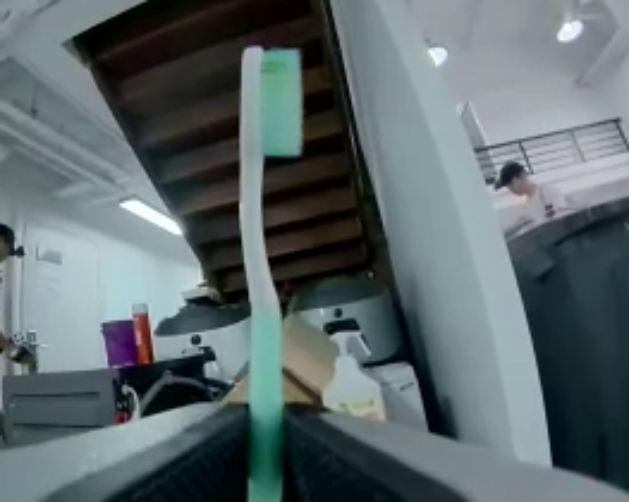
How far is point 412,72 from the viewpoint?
103.1 cm

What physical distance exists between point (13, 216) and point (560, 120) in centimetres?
960.1

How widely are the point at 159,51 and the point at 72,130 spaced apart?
1079mm

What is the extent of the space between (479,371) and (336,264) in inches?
74.52

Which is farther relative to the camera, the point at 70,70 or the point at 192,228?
the point at 192,228

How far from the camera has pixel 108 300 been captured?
10.836 feet

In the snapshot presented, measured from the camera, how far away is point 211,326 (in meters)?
1.69

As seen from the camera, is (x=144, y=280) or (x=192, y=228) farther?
(x=144, y=280)

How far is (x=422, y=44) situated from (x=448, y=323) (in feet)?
3.23

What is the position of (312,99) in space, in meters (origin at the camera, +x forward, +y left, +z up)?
(1.960, 0.002, 0.870)

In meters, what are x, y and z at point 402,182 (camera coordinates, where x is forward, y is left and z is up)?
(1.608, -0.405, 0.305)

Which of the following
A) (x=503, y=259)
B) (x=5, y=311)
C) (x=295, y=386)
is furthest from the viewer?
(x=5, y=311)

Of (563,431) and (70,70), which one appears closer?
(563,431)

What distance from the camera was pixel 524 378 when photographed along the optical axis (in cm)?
82.5

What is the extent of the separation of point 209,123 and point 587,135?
8636 millimetres

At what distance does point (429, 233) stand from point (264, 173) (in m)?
1.31

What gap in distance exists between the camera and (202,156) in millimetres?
2126

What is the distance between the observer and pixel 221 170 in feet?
7.30

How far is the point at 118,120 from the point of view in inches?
71.08

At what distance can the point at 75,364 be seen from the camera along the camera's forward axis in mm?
2657

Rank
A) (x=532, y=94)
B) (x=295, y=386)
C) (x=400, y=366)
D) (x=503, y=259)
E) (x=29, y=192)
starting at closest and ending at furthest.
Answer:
(x=295, y=386) < (x=503, y=259) < (x=400, y=366) < (x=29, y=192) < (x=532, y=94)

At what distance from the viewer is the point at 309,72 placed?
1.87 metres

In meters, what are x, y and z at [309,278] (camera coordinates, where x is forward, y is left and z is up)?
(2.882, 0.036, -0.221)
